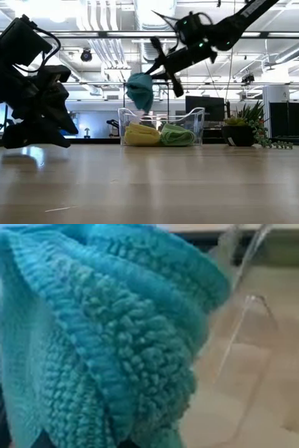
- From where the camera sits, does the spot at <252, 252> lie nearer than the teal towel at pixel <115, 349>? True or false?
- False.
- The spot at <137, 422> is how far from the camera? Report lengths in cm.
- 9.2 cm or so.
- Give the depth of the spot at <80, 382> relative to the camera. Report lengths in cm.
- It's roughly 9.1 cm from the lens.
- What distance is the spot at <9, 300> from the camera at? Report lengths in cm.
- Approximately 11.0 cm.
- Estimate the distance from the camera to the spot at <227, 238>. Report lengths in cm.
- It's roughly 38.0 cm from the lens.
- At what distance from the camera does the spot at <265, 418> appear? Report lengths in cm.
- Maybe 31.9 cm.
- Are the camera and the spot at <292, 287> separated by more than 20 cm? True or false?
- True.
